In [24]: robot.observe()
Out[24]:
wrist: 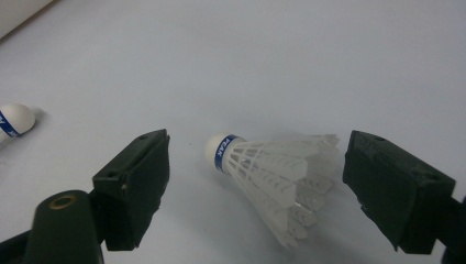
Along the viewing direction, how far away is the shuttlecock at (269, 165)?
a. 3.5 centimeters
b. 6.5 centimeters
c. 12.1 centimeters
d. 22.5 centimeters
c.
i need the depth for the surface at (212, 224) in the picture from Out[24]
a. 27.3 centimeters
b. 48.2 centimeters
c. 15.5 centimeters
c.
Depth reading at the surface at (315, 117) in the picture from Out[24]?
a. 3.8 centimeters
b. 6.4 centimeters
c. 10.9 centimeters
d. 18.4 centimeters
d.
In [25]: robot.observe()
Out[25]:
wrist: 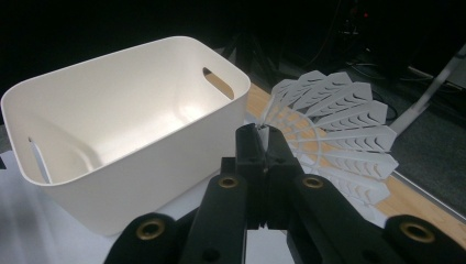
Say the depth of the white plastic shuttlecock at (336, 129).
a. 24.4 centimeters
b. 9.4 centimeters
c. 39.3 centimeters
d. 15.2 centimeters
d.
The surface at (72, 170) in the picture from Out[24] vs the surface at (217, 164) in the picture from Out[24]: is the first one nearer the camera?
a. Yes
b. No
b.
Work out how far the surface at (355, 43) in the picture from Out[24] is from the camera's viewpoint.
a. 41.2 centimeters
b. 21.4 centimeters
b.
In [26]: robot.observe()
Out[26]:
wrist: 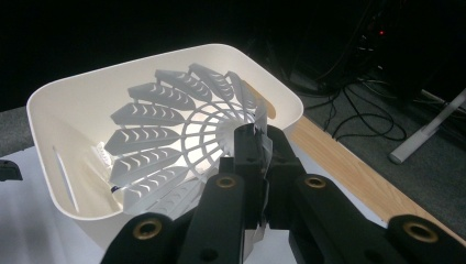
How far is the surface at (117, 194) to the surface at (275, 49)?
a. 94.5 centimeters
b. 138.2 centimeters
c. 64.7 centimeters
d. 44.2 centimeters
b.
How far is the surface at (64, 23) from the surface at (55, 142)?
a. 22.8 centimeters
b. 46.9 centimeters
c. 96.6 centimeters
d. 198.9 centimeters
c.
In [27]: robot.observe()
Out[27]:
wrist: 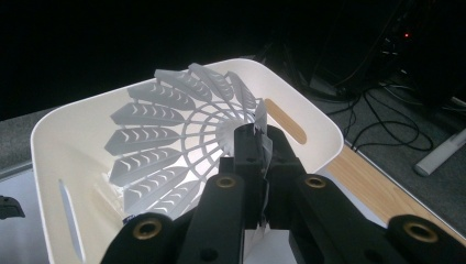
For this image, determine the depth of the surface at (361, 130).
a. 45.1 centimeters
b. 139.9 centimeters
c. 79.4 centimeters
b.
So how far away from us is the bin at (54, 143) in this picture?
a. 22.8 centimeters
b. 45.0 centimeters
a.
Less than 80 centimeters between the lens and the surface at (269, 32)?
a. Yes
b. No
b.
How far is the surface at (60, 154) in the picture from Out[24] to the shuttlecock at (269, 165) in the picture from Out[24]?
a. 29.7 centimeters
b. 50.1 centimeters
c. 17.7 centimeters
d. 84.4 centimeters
c.
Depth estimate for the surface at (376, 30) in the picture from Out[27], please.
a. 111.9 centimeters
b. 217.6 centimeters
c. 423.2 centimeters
a.
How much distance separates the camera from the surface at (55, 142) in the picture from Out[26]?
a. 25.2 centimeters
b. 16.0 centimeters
a.
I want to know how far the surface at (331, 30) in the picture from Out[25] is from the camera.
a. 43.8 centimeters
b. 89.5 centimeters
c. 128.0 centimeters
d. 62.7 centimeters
c.
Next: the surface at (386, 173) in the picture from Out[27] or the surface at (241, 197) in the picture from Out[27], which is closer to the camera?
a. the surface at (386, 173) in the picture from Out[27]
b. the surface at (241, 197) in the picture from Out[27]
b.
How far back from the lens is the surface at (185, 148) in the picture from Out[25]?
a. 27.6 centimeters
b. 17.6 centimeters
a.
